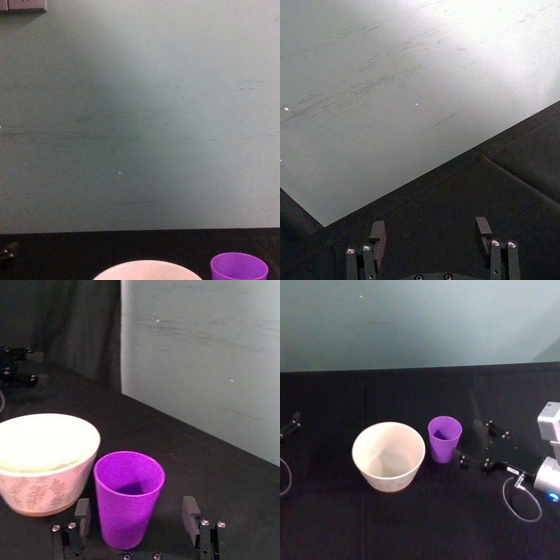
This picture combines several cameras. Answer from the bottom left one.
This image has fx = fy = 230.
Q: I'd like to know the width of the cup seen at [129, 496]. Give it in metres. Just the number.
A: 0.055
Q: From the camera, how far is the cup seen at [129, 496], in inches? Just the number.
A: 7.1
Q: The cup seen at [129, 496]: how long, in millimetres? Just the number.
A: 94
